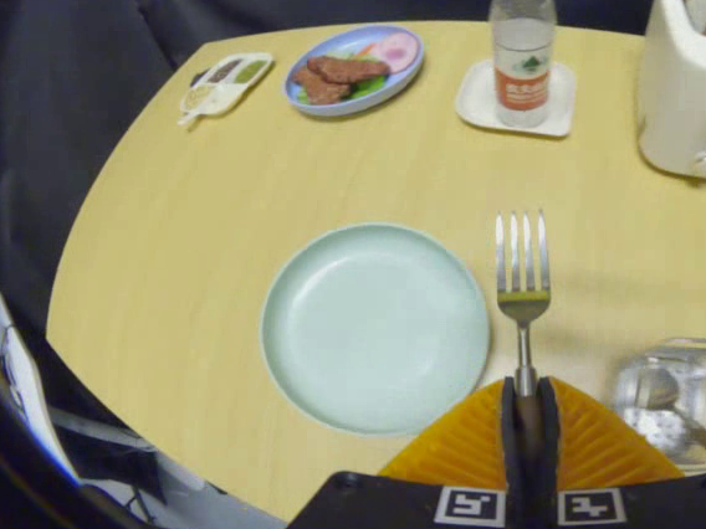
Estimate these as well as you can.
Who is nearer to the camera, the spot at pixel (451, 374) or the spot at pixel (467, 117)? the spot at pixel (451, 374)
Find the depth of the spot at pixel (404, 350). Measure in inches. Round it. about 13 in
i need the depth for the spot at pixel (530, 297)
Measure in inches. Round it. about 6 in
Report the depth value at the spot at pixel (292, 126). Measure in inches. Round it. about 21 in
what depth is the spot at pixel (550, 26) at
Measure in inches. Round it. about 10 in
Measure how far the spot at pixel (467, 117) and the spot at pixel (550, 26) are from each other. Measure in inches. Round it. about 6 in
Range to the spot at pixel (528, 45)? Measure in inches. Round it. about 11 in
